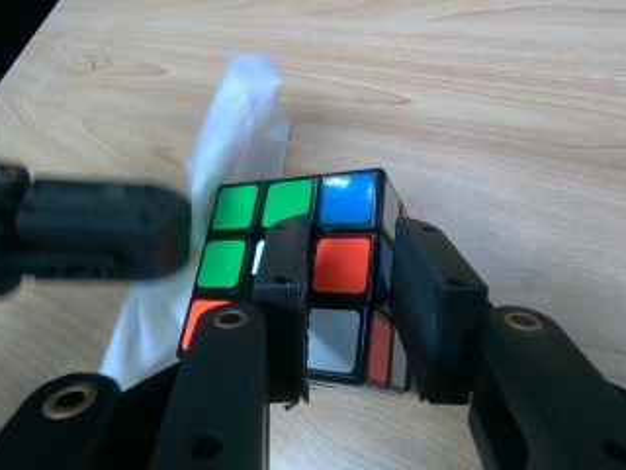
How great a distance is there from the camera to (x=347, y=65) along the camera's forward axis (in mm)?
212

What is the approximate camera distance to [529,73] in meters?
0.17

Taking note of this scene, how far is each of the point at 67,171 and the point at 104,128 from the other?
39 millimetres

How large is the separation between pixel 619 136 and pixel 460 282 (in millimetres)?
115

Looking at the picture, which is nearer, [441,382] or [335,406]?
[441,382]

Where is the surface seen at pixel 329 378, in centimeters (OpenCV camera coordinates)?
(0.3, 2.8, 8.4)

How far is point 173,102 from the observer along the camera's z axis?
26.4 cm

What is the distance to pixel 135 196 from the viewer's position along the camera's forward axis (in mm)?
111

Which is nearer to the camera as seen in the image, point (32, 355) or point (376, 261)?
point (376, 261)

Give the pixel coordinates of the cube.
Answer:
(312, 265)

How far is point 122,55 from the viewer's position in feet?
1.04

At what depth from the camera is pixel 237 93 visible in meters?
0.13

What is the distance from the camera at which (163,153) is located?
24.8 cm

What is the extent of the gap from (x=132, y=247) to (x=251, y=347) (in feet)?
0.18

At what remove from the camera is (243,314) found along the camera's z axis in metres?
0.07

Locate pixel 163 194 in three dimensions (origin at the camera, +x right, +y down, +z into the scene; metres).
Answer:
(-0.040, -0.011, 0.114)

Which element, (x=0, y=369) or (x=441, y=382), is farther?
(x=0, y=369)

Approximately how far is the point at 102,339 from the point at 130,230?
5.27 inches
